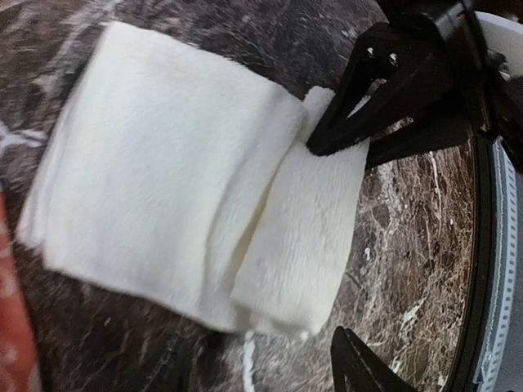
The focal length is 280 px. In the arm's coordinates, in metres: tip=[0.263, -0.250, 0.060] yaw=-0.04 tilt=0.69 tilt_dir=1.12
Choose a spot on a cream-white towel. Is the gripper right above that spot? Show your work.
Cream-white towel: pixel (172, 140)
Going straight down, the gripper lands at: (236, 322)
Offset right in the image ≈ -0.033 m
Offset up in the image ≈ 0.088 m
Image right, in the arm's axes = (cos(yaw), sin(yaw)) = (cos(-0.04), sin(-0.04)) = (0.999, -0.040)
Image up, in the arm's axes = (-sin(yaw), cos(yaw)) = (0.040, 0.999)
Move = offset right × image right + offset up × image up = -0.033 × (0.999, -0.040) + 0.088 × (0.040, 0.999) = (-0.029, 0.089) m
New position = tip + move = (0.263, -0.250) + (-0.029, 0.089) = (0.234, -0.161) m
Length of the move = √((-0.029)² + 0.089²) = 0.094 m
Lined up (within 0.02 m)? 0.094 ≥ 0.02, so no
